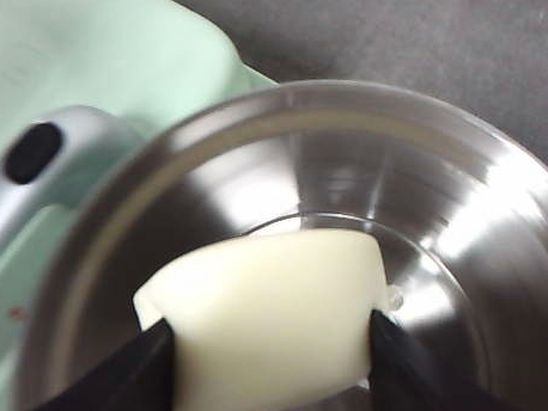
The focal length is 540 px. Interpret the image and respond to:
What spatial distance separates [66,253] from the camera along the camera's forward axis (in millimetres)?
149

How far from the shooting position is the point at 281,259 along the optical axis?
0.11m

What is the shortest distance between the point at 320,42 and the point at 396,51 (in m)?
0.04

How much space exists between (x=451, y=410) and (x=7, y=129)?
0.20m

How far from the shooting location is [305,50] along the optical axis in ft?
1.04

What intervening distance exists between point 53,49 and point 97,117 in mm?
66

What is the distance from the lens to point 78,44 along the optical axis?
228 mm

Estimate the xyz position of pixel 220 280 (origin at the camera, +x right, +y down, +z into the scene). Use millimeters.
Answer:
(-11, 15, 111)

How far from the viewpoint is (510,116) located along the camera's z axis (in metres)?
0.29

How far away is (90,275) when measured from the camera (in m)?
0.15

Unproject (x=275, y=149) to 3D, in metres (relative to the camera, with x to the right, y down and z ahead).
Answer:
(0.001, -0.017, 0.160)

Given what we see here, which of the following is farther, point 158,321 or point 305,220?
point 305,220

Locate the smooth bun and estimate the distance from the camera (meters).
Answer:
[267, 323], 0.109 meters

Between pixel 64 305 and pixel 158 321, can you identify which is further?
pixel 64 305

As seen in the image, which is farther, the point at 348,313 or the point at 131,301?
the point at 131,301

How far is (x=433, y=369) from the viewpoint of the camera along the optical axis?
9.3 cm

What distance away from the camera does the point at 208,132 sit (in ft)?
0.51

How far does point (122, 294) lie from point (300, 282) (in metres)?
0.07
